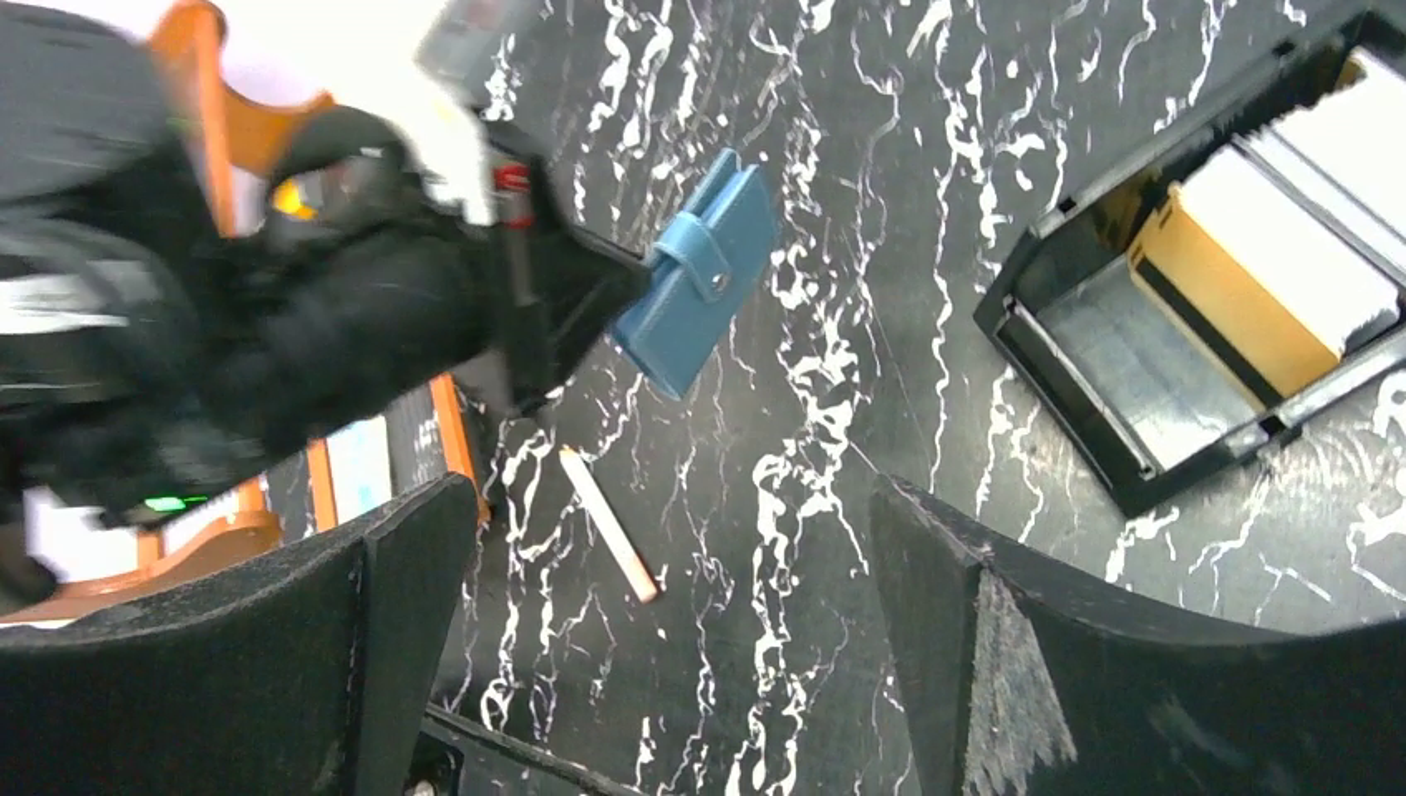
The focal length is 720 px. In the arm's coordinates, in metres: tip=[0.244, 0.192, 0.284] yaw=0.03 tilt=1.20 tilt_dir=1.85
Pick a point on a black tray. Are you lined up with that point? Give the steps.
Black tray: at (1144, 448)
Where the gripper would land if lowered straight down: (968, 548)
Gap right in the picture ≈ 0.085 m
Gap up in the picture ≈ 0.036 m
Picture right, in the arm's axes = (cos(yaw), sin(yaw)) = (cos(0.03), sin(0.03)) = (1.000, 0.030)
Picture up, in the arm's axes = (-sin(yaw), cos(yaw)) = (-0.030, 1.000)
Move = gap right × picture right + gap up × picture up = 0.085 × (1.000, 0.030) + 0.036 × (-0.030, 1.000) = (0.084, 0.039) m
Target = tip + move = (0.244, 0.192) + (0.084, 0.039) = (0.328, 0.231) m
Distance to move = √(0.084² + 0.039²) = 0.093 m
Lined up (within 0.02 m)? 0.093 ≥ 0.02, so no
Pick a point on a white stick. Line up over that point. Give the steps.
White stick: at (637, 572)
Where the gripper would land if lowered straight down: (968, 548)
Gap right in the picture ≈ -0.204 m
Gap up in the picture ≈ -0.007 m
Picture right, in the arm's axes = (cos(yaw), sin(yaw)) = (cos(0.03), sin(0.03)) = (1.000, 0.030)
Picture up, in the arm's axes = (-sin(yaw), cos(yaw)) = (-0.030, 1.000)
Move = gap right × picture right + gap up × picture up = -0.204 × (1.000, 0.030) + (-0.007) × (-0.030, 1.000) = (-0.204, -0.013) m
Target = tip + move = (0.244, 0.192) + (-0.204, -0.013) = (0.040, 0.179) m
Distance to move = √((-0.204)² + (-0.013)²) = 0.204 m
Already lined up (within 0.02 m)? 0.204 ≥ 0.02, so no
